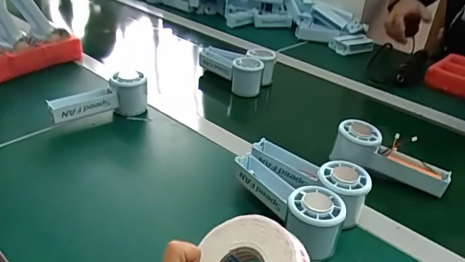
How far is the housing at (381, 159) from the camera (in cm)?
54.9
